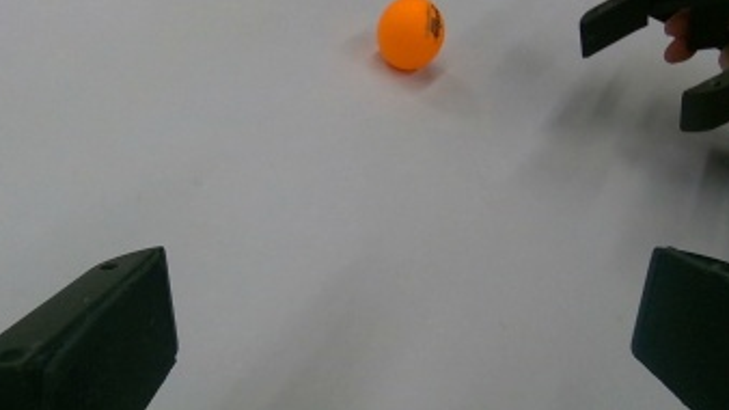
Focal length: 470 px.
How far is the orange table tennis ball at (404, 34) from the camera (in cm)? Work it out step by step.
Actual size ≈ 3.7 cm
Edges: (378, 34), (443, 34)
Size in the image = 443 − 378 = 65 px
Depth = focal length × actual size ÷ size in the image = 470 × 3.7 ÷ 65 = 26.8 cm
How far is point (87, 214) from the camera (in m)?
0.188
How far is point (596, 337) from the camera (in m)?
0.205
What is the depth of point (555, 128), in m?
0.288
